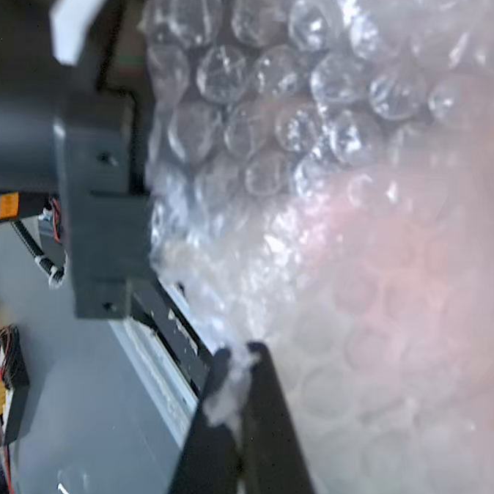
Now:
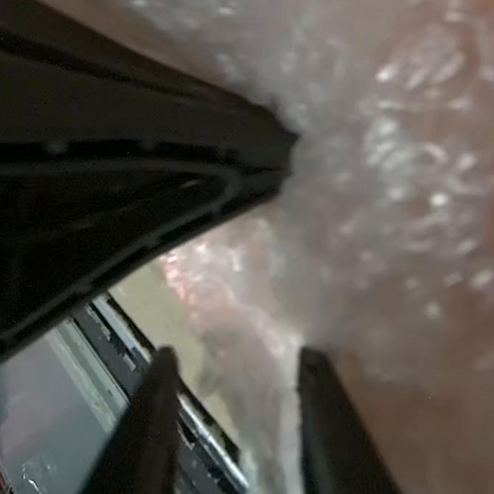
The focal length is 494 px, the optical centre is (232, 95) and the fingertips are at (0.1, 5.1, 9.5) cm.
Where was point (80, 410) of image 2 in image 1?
[148, 422]
